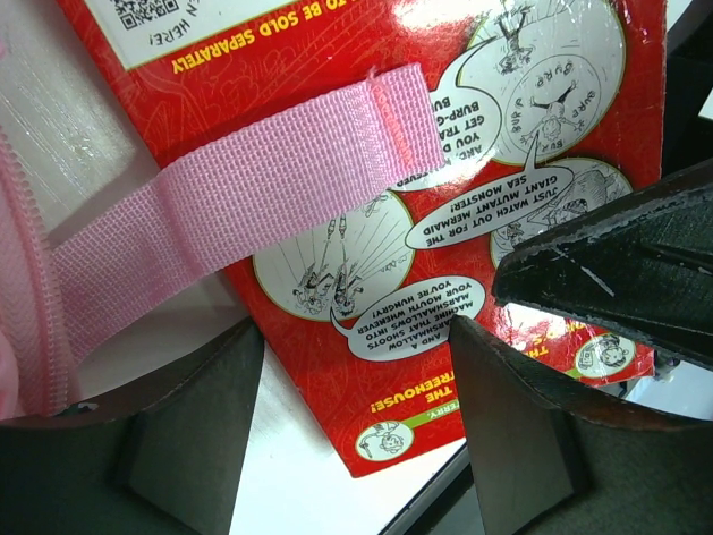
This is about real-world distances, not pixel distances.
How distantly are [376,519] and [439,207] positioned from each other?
173mm

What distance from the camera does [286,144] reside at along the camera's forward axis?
0.10 m

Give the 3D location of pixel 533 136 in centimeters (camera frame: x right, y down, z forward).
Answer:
(4.9, -3.6, 12.0)

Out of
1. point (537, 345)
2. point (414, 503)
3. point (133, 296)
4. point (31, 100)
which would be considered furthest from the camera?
point (414, 503)

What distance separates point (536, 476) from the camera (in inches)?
2.91

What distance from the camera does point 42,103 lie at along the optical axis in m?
0.09

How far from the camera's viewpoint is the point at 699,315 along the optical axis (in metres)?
0.10

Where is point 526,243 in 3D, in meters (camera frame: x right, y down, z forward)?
(0.045, -0.006, 0.116)

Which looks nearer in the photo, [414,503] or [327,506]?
[327,506]

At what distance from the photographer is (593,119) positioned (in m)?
0.12

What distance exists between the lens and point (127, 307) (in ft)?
0.37

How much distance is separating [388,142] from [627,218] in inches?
2.31

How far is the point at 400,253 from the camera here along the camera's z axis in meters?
0.13

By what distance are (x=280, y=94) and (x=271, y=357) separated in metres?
0.09

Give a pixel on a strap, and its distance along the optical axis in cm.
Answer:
(223, 212), 10.6 cm

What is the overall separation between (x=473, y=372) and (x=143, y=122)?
0.334 feet

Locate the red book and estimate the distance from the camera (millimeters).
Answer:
(337, 64), 104 millimeters

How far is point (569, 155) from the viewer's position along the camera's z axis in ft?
0.41
